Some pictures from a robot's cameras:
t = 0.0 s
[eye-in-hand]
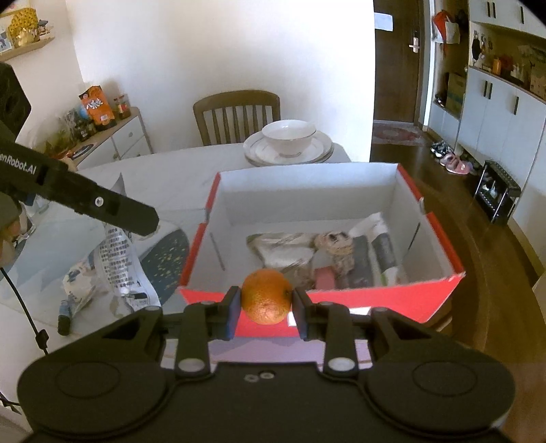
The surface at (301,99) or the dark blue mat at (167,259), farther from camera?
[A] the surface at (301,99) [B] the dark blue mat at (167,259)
[A]
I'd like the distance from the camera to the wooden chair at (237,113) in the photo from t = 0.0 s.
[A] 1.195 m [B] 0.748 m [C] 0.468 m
[A]
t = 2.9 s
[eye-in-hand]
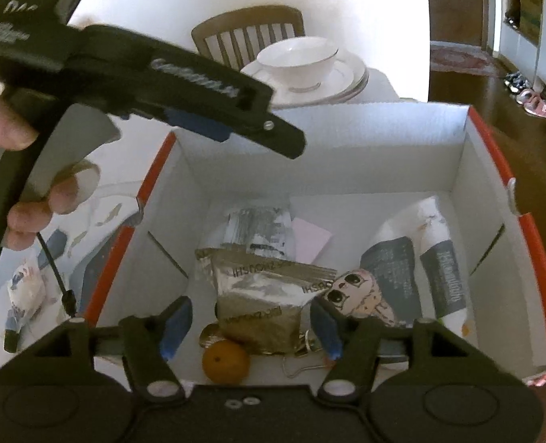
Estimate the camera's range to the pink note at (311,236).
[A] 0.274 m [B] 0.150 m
[A]
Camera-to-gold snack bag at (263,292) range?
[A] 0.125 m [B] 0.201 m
[B]
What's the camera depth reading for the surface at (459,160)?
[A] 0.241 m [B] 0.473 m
[A]
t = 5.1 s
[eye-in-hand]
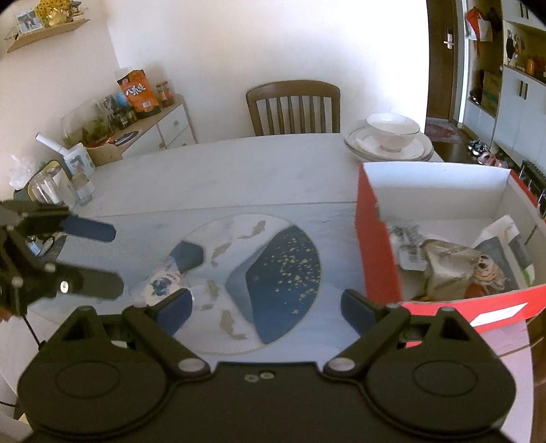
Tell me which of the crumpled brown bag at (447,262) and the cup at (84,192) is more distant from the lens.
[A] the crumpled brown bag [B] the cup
[B]
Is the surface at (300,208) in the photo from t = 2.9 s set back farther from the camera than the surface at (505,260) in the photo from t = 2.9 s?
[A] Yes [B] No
[A]
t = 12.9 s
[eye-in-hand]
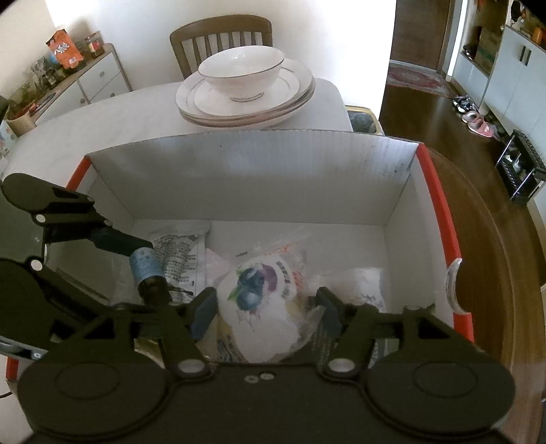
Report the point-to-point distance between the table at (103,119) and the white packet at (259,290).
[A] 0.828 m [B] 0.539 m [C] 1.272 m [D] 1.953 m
[B]
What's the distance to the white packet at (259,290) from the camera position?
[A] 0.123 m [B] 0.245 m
[A]
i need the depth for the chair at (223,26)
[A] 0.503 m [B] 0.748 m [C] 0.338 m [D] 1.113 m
[B]
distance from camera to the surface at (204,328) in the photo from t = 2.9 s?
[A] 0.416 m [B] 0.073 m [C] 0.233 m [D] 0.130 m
[C]
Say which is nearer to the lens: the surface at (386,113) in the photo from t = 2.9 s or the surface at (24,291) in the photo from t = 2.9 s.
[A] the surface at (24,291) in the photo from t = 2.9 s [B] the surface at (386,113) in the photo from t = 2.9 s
[B]
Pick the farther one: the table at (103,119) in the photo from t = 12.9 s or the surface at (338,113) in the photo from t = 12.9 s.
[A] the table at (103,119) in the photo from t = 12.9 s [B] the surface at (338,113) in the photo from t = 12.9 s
[A]
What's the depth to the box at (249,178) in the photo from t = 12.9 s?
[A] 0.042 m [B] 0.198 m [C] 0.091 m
[B]
